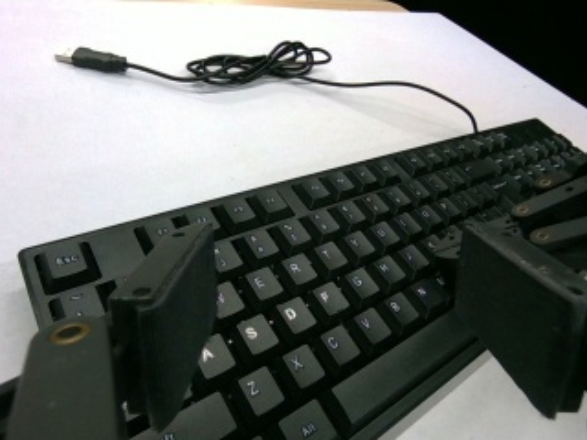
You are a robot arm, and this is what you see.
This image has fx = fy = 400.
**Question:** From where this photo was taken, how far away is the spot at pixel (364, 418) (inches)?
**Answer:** 5.8 in.

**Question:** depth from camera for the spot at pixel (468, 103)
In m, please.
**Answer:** 0.409 m.

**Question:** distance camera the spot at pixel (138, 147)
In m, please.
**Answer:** 0.243 m.

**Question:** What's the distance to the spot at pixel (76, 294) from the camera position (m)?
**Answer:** 0.149 m.

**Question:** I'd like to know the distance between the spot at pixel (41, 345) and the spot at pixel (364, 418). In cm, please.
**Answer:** 12.0 cm.

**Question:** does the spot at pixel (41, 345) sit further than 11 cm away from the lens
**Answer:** No.

